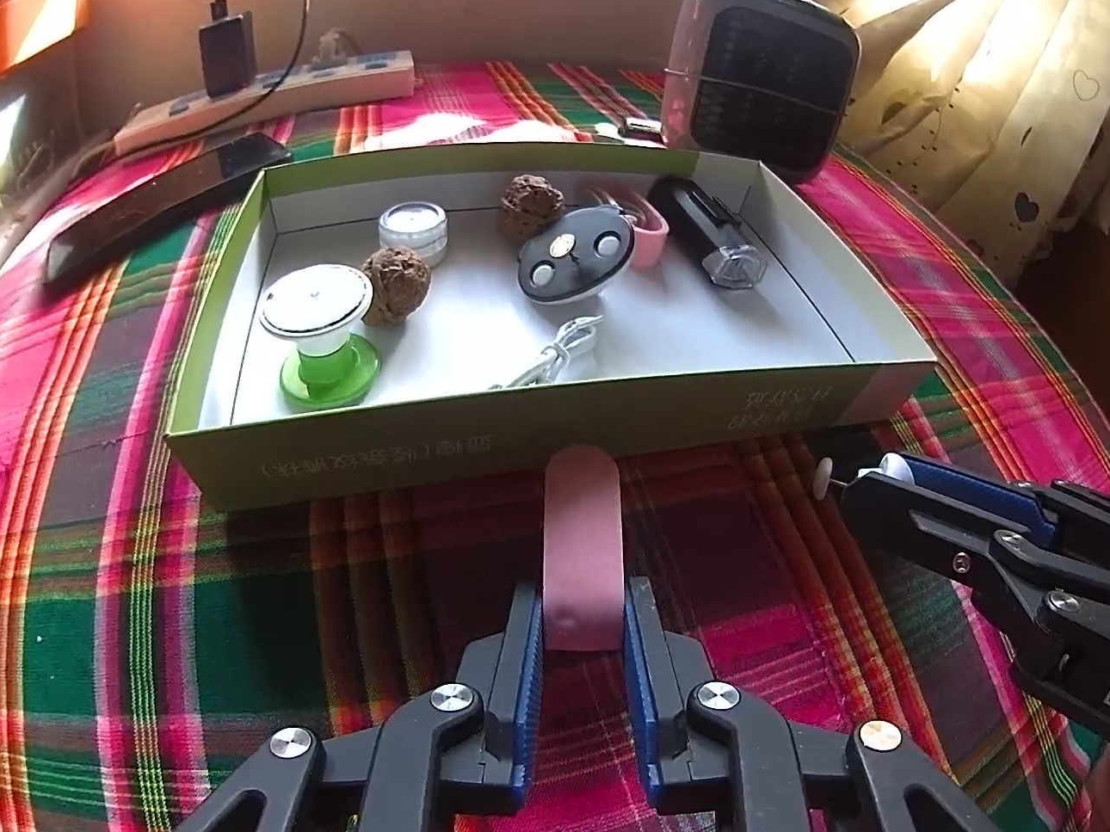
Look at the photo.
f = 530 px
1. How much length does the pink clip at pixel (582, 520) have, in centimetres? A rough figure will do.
About 5 centimeters
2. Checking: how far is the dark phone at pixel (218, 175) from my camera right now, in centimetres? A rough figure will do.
About 21 centimeters
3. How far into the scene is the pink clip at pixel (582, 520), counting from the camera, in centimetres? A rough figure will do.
About 12 centimeters
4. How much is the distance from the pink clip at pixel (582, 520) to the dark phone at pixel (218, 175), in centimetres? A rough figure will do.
About 28 centimeters
